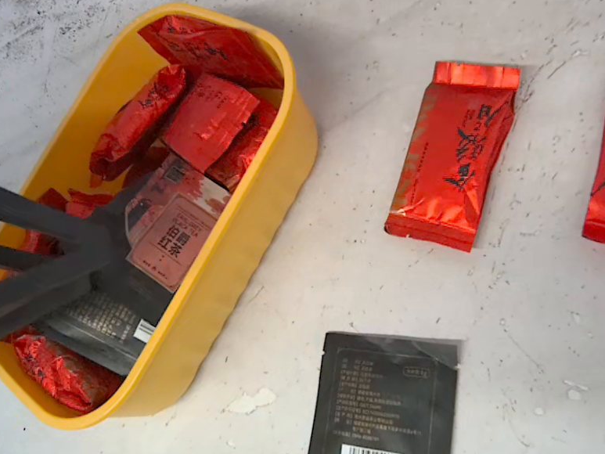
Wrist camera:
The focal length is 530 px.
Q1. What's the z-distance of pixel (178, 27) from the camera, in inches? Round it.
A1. Somewhere near 14 in.

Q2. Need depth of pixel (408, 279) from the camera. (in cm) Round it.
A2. Close to 30 cm.

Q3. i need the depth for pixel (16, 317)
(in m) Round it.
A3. Its depth is about 0.25 m.

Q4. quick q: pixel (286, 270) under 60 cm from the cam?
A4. yes

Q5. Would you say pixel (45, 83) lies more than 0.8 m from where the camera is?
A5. no

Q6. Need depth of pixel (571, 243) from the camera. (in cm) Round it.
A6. Somewhere near 27 cm.

